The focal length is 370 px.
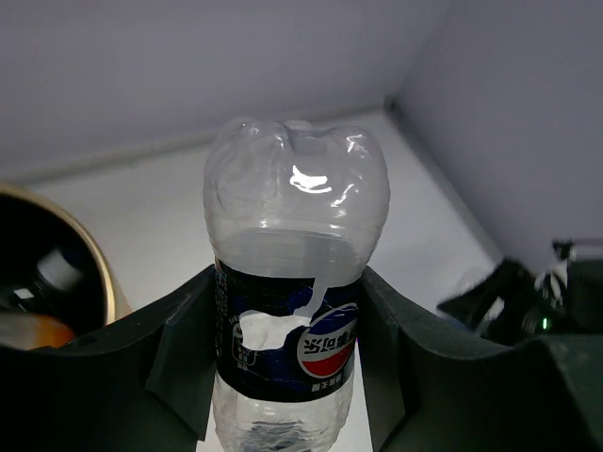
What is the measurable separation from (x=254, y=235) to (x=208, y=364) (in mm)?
47

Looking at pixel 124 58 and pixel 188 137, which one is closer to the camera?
pixel 124 58

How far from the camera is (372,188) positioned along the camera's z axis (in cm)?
11.1

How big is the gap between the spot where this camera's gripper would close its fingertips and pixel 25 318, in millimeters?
233

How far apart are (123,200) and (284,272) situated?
53.9 centimetres

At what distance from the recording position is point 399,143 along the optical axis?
0.803 metres

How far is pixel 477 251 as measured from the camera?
708 millimetres

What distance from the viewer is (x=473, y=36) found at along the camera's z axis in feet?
2.135

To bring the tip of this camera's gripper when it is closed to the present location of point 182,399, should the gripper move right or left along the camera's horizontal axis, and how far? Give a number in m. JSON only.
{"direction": "left", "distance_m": 0.025}

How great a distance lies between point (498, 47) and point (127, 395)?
74.6 centimetres

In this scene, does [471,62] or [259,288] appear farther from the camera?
[471,62]

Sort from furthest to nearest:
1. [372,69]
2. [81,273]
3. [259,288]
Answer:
[372,69] → [81,273] → [259,288]

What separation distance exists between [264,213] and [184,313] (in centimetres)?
3.5

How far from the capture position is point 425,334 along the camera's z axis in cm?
7.7

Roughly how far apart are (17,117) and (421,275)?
2.119 feet

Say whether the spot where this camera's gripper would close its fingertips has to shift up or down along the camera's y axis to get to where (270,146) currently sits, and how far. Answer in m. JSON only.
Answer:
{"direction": "up", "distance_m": 0.042}

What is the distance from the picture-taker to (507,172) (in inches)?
26.55

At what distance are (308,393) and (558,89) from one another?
654 mm

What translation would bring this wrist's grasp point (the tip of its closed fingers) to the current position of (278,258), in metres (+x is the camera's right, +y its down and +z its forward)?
(-0.001, -0.009, -0.046)

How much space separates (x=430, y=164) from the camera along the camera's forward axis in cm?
79.6

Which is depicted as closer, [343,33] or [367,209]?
[367,209]

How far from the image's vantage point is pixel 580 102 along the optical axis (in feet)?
1.782

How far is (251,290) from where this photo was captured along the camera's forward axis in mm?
105

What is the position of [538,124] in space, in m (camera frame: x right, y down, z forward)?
(0.388, -0.176, 0.604)

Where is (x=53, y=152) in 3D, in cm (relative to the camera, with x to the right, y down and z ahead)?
(-37.8, -11.9, 54.9)

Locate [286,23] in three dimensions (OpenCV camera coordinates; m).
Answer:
(-0.026, -0.312, 0.549)

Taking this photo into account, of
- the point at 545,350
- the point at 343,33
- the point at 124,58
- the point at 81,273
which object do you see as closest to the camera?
the point at 545,350
